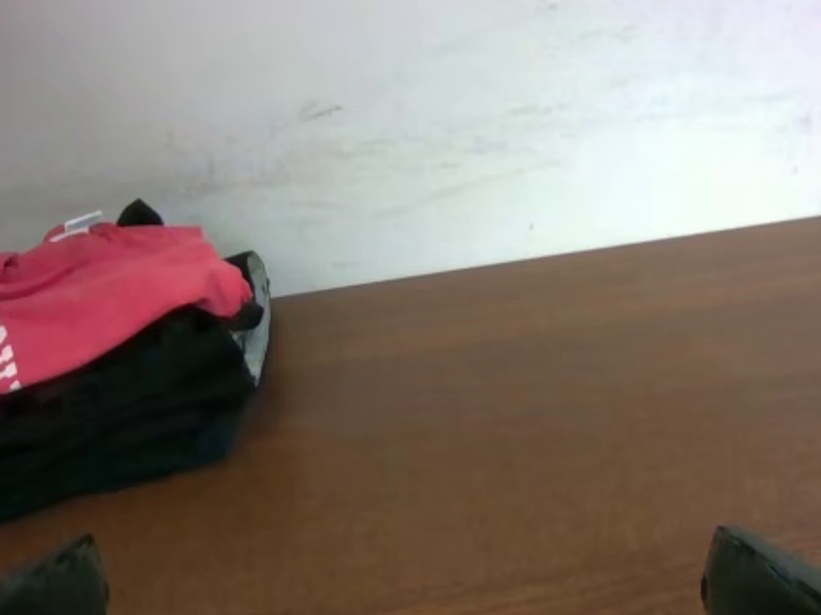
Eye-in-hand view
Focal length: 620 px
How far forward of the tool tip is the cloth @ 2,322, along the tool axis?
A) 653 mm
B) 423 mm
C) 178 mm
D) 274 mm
D)
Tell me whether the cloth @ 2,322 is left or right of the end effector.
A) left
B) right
A)
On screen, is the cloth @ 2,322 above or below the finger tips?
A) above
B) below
A)
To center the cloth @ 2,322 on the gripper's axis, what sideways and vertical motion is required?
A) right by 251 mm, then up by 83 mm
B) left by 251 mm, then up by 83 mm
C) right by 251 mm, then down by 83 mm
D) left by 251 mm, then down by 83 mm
D)
